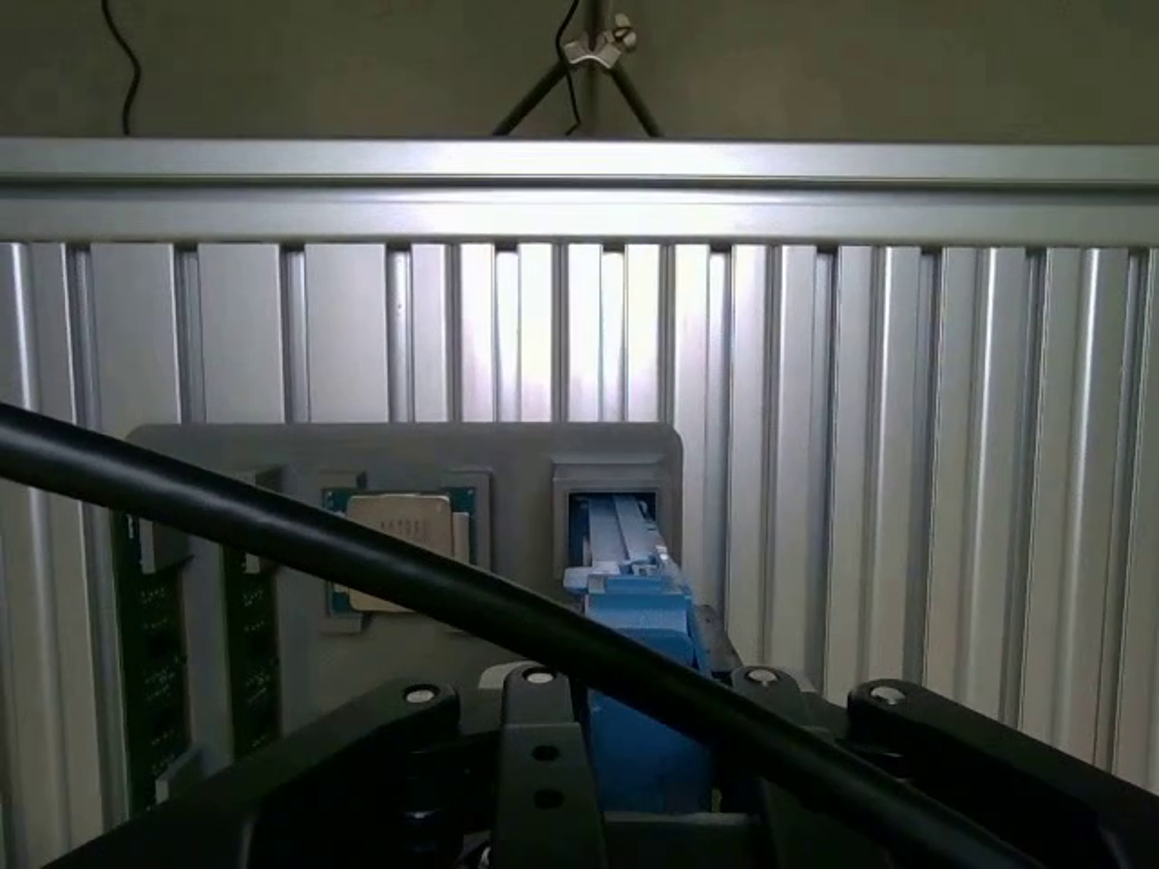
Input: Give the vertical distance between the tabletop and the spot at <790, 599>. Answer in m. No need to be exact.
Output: 0.00 m
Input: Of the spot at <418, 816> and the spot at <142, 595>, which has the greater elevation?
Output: the spot at <418, 816>
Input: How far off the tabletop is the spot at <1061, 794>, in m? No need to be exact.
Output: 0.19 m
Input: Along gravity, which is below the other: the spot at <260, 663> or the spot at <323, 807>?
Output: the spot at <260, 663>
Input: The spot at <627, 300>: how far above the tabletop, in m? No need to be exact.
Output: 0.00 m
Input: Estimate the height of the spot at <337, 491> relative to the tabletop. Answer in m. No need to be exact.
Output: 0.02 m
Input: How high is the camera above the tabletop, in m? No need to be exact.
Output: 0.27 m
